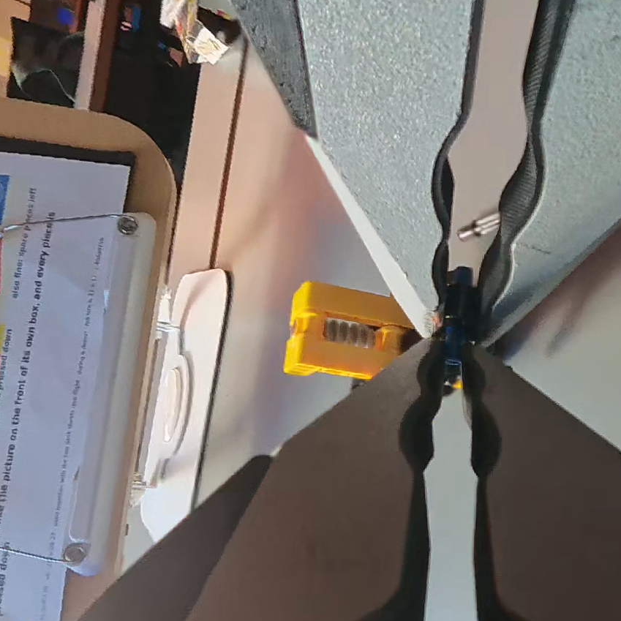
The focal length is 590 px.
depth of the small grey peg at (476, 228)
19.9 cm.

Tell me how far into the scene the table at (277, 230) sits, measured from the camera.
38.9 cm.

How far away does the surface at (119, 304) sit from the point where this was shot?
38.4 cm.

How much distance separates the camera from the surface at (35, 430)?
38.4 cm.

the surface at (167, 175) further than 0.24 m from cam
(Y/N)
Y.

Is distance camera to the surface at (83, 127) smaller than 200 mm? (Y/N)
N.

